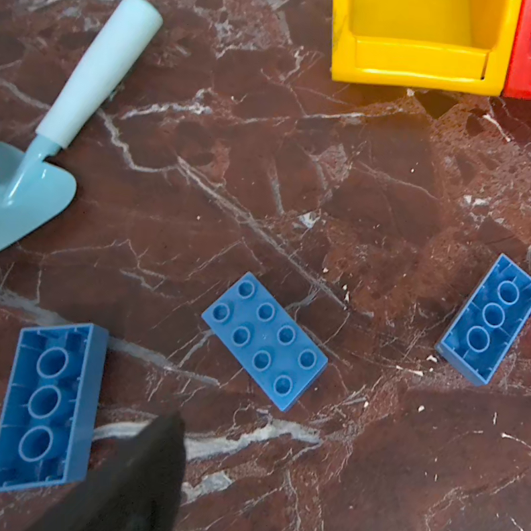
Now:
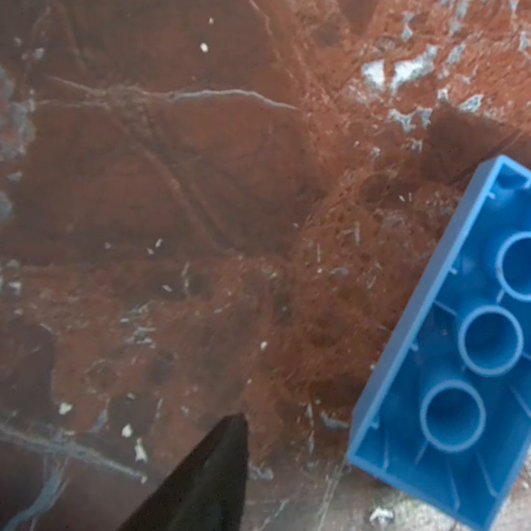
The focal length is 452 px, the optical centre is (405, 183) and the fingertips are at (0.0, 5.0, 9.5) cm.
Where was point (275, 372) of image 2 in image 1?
[405, 286]
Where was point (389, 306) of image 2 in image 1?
[454, 279]
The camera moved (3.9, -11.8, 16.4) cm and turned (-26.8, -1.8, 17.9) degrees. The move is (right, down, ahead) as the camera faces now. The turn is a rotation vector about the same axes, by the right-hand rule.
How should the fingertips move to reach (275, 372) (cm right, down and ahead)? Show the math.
Same point in image 1: (405, 286)
Lens distortion: small
Without the rotation = (405, 286) rotated by (26.8, 1.8, -17.9) degrees = (418, 67)
Disparity in y = 67 - 372 = -305 px
Pixels from centre = 67 - 183 = -116 px
Depth = (focal length × move down - pixels from centre × move ahead) / disparity = (452 × (-11.8) - (-116) × 16.4) / (-305) = (-5333.6 - (-1902.4)) / (-305) = -3431.2 / (-305) = 11.2 cm
Right of the camera ≈ -3.2 cm
Down from the camera ≈ 4.4 cm
Offset = (right, down, depth) - fingertips = (-3.2, 4.4, 11.2) - (0.0, 5.0, 9.5) = (-3.2, -0.6, 1.7) cm
Between the fingers? no
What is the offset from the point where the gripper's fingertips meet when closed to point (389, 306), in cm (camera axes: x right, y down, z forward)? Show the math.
Same point in image 1: (454, 279)
Lens distortion: small
Without the rotation = (454, 279) rotated by (26.8, 1.8, -17.9) degrees = (464, 44)
Disparity in y = 44 - 306 = -262 px
Pixels from centre = 44 - 183 = -139 px
Depth = (focal length × move down - pixels from centre × move ahead) / disparity = (452 × (-11.8) - (-139) × 16.4) / (-262) = (-5333.6 - (-2279.6)) / (-262) = -3054 / (-262) = 11.7 cm
Right of the camera ≈ -0.4 cm
Down from the camera ≈ 3.0 cm
Offset = (right, down, depth) - fingertips = (-0.4, 3.0, 11.7) - (0.0, 5.0, 9.5) = (-0.4, -2.0, 2.2) cm
Between the fingers? no
